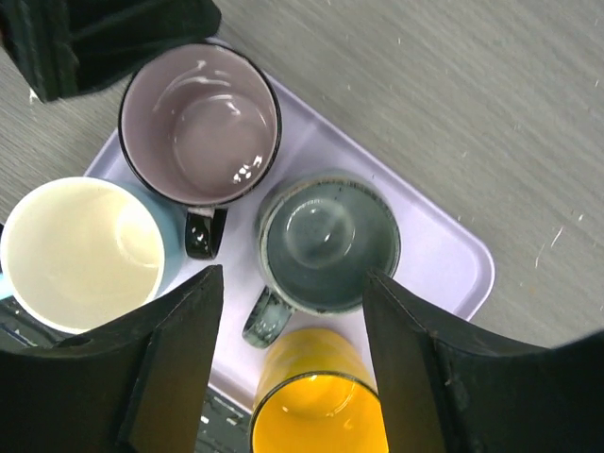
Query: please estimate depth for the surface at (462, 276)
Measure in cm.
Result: 30.3 centimeters.
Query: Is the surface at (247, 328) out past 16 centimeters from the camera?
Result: Yes.
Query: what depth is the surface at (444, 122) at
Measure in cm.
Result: 29.3 centimeters.
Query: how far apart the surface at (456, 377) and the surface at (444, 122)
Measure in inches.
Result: 10.7 inches.
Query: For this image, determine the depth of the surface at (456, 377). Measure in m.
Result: 0.063 meters.
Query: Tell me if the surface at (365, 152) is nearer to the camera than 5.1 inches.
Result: No.
